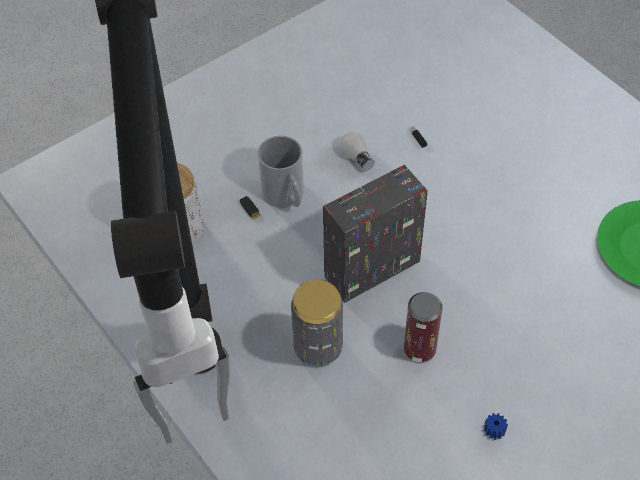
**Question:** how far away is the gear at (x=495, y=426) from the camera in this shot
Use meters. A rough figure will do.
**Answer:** Approximately 1.6 meters

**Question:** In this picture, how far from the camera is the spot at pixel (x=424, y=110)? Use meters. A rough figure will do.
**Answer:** Approximately 2.0 meters

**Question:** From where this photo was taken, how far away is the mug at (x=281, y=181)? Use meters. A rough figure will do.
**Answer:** Approximately 1.8 meters

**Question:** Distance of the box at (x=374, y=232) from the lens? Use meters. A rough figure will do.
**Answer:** Approximately 1.7 meters

